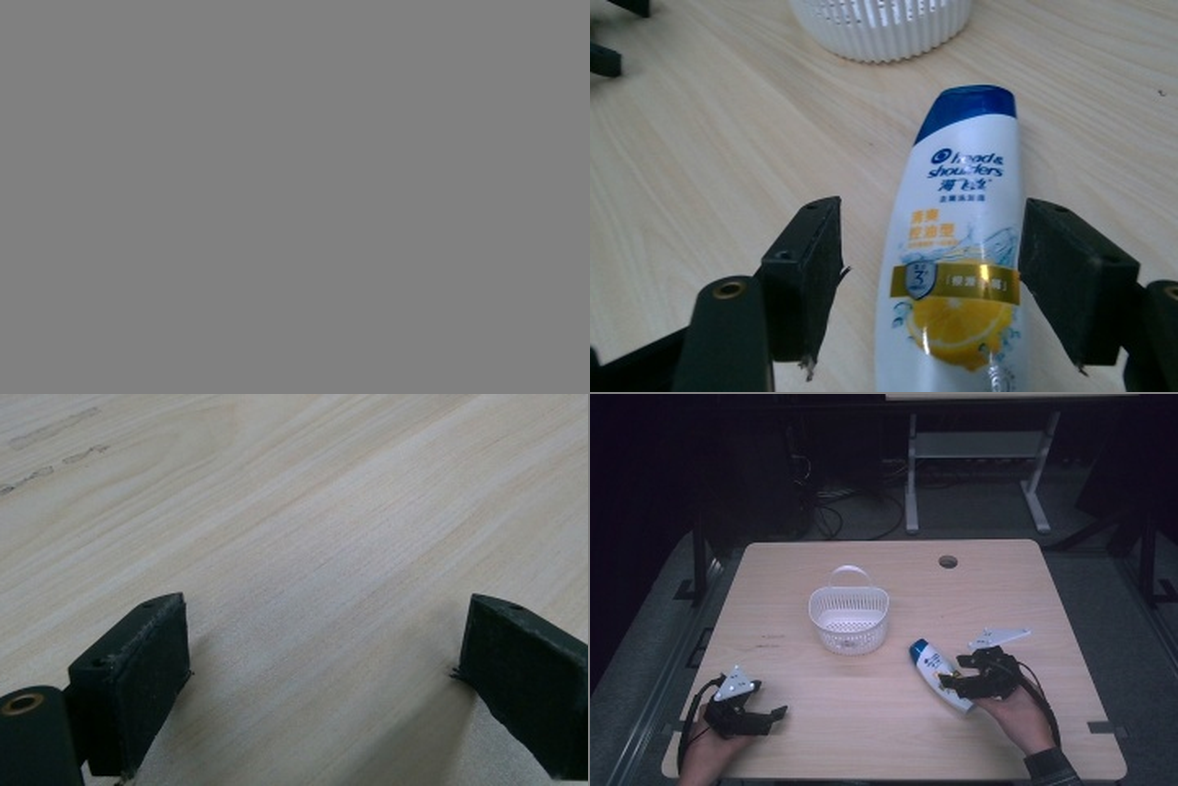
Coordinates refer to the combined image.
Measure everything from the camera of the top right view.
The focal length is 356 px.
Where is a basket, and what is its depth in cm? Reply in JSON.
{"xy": [881, 28], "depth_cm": 22.1}
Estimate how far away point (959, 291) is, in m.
0.13
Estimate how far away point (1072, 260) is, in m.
0.08
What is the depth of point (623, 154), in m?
0.24
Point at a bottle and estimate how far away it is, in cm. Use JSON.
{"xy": [959, 245], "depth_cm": 14.0}
